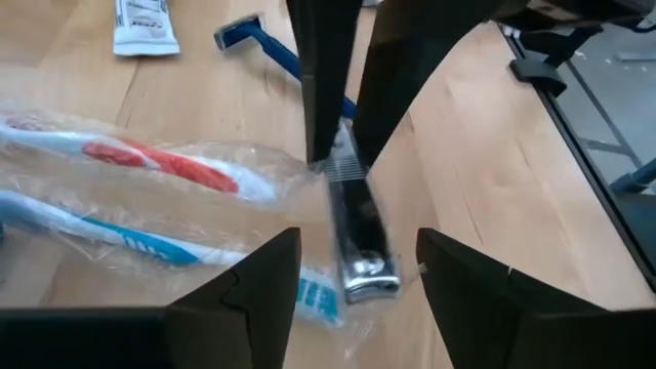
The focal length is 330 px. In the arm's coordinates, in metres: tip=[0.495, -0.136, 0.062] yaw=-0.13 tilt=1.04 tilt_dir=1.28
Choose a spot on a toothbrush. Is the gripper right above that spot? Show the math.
Toothbrush: pixel (28, 214)
Going straight down, the gripper lands at: (361, 245)
Error right in the picture ≈ -0.127 m
Error up in the picture ≈ 0.023 m
Picture right, in the arm's axes = (cos(yaw), sin(yaw)) = (cos(-0.13), sin(-0.13)) = (0.992, -0.130)
Picture up, in the arm's axes = (-sin(yaw), cos(yaw)) = (0.130, 0.992)
Move = error right × picture right + error up × picture up = -0.127 × (0.992, -0.130) + 0.023 × (0.130, 0.992) = (-0.123, 0.039) m
New position = tip + move = (0.495, -0.136) + (-0.123, 0.039) = (0.372, -0.097) m
Distance to move = √((-0.123)² + 0.039²) = 0.129 m
Lined up (within 0.02 m)? 0.129 ≥ 0.02, so no
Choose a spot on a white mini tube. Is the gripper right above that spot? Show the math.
White mini tube: pixel (145, 37)
Going straight down, the gripper lands at: (361, 245)
Error right in the picture ≈ -0.120 m
Error up in the picture ≈ 0.148 m
Picture right, in the arm's axes = (cos(yaw), sin(yaw)) = (cos(-0.13), sin(-0.13)) = (0.992, -0.130)
Picture up, in the arm's axes = (-sin(yaw), cos(yaw)) = (0.130, 0.992)
Move = error right × picture right + error up × picture up = -0.120 × (0.992, -0.130) + 0.148 × (0.130, 0.992) = (-0.100, 0.162) m
New position = tip + move = (0.495, -0.136) + (-0.100, 0.162) = (0.395, 0.026) m
Distance to move = √((-0.100)² + 0.162²) = 0.190 m
Lined up (within 0.02 m)? 0.190 ≥ 0.02, so no
